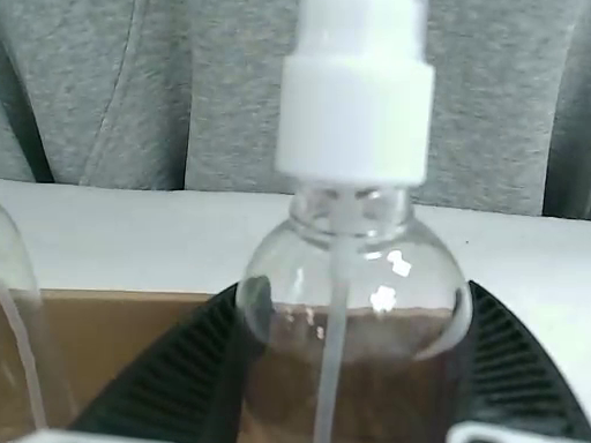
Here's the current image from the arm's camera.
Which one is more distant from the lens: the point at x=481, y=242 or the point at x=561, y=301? The point at x=481, y=242.
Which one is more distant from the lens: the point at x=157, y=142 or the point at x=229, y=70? The point at x=157, y=142.
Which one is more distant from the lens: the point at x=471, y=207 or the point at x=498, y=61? The point at x=471, y=207.
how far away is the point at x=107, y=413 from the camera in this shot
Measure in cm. 8.5 centimeters.
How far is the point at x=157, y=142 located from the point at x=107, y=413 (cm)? 28.8 centimeters.
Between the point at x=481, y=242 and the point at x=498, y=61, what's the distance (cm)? 9.5 centimeters.
